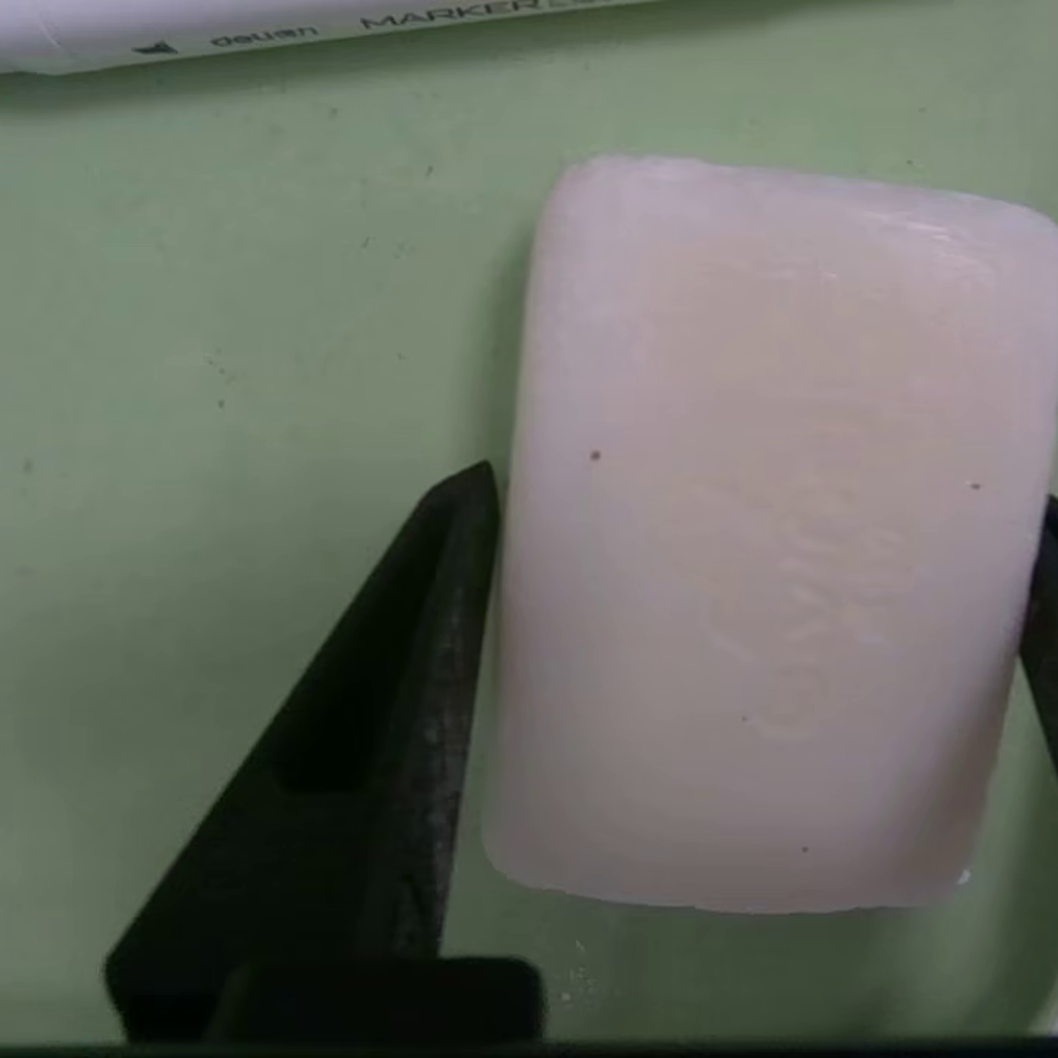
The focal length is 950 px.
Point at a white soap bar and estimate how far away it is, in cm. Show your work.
Location: (782, 544)
Endpoints: (730, 912), (817, 175)
Apparent span = √((817 − 730)² + (912 − 175)²) = 742 px
True span ≈ 8.4 cm
Depth = focal length × true span / apparent span = 950 × 8.4 / 742 = 10.8 cm
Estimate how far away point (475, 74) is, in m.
0.12
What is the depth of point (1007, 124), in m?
0.12
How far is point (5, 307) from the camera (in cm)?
12.4
